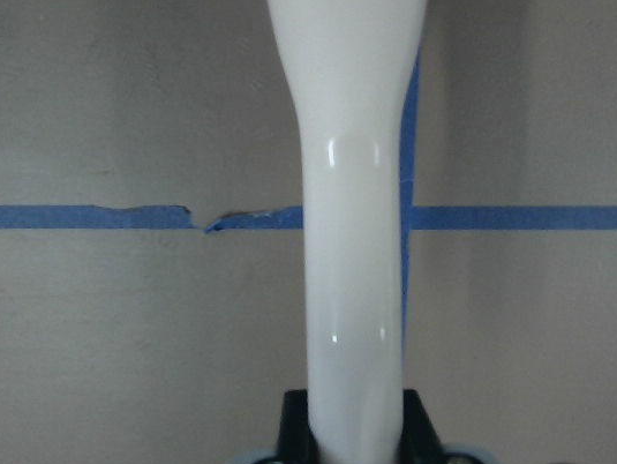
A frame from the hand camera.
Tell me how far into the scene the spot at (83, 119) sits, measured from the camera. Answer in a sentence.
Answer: The camera sees the spot at (83, 119) at a depth of 20.2 centimeters.
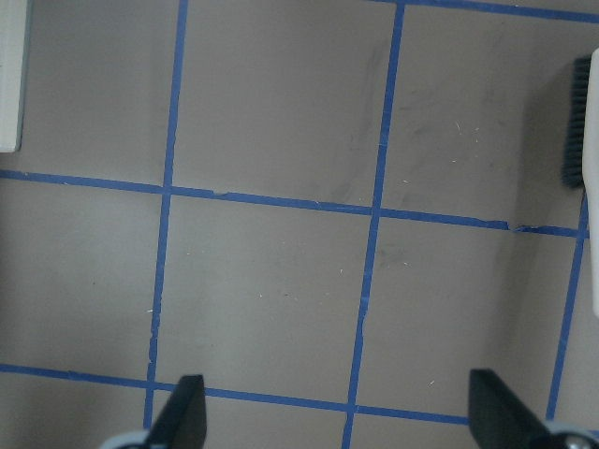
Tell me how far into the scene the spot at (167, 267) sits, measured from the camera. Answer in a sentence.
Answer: The camera sees the spot at (167, 267) at a depth of 51.3 centimeters.
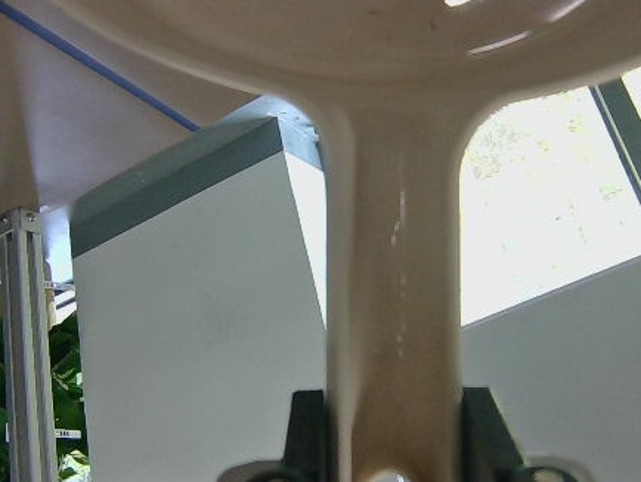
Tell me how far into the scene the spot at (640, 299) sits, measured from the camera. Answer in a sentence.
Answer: The camera sees the spot at (640, 299) at a depth of 135.4 centimeters.
